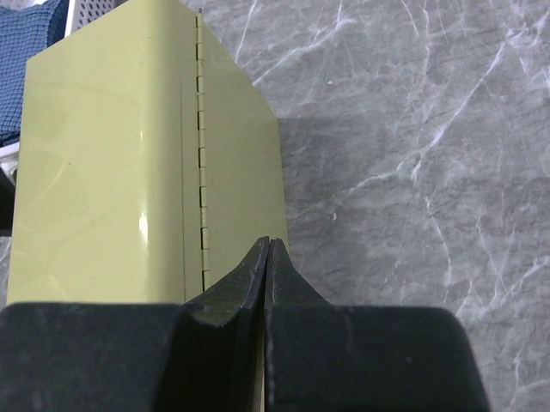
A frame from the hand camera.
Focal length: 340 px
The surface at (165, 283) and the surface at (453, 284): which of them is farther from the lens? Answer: The surface at (453, 284).
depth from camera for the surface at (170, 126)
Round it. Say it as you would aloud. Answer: Nineteen centimetres.
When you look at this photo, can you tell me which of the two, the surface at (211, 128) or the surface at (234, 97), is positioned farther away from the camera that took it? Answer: The surface at (234, 97).
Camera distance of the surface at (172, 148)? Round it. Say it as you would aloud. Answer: Nineteen centimetres.
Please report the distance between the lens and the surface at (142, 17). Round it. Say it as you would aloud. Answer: Twenty-one centimetres.
